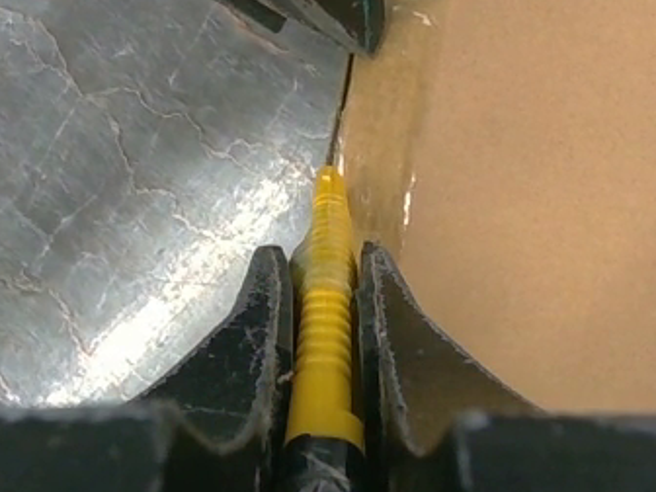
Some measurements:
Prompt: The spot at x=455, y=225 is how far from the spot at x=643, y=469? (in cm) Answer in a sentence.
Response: As the crow flies, the spot at x=643, y=469 to the spot at x=455, y=225 is 18.5cm.

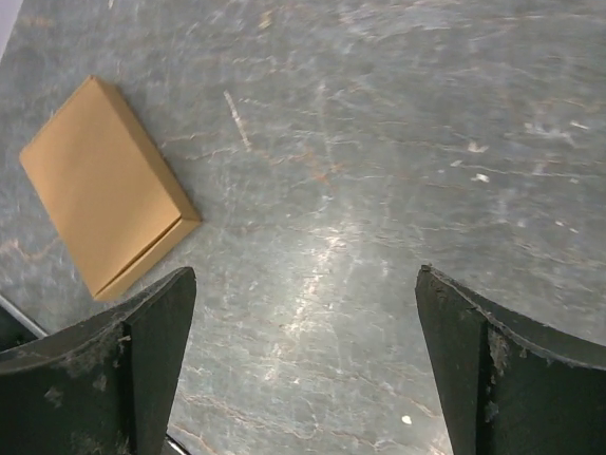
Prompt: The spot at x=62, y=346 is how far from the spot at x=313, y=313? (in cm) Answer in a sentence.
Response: As the crow flies, the spot at x=313, y=313 to the spot at x=62, y=346 is 29.4cm.

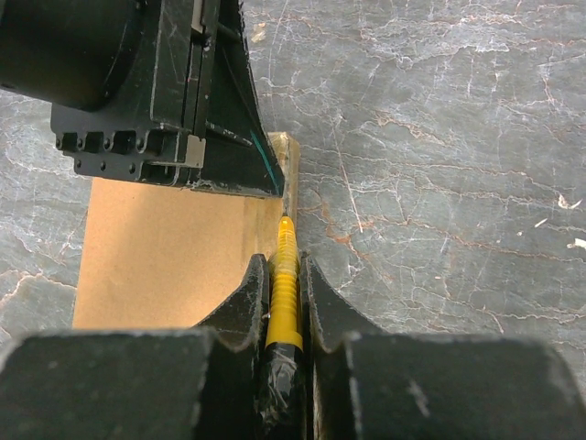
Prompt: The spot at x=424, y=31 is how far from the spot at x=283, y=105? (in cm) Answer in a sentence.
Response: As the crow flies, the spot at x=283, y=105 to the spot at x=424, y=31 is 10.9cm.

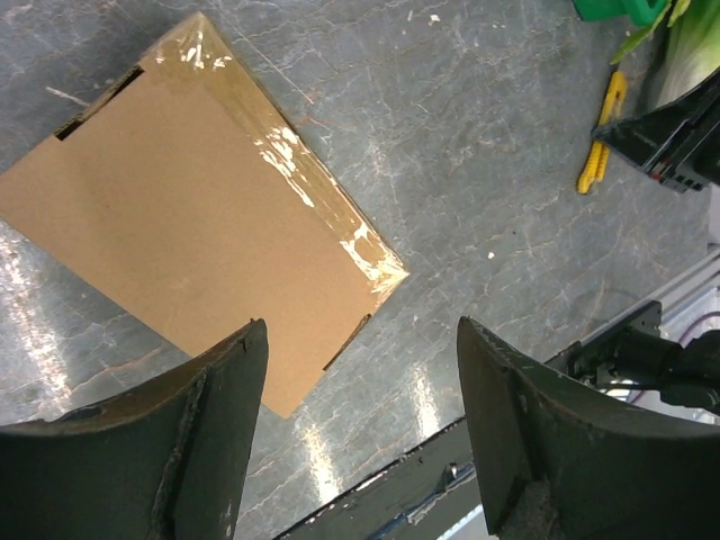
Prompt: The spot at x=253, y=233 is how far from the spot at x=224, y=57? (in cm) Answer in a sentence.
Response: As the crow flies, the spot at x=224, y=57 to the spot at x=253, y=233 is 9.2cm.

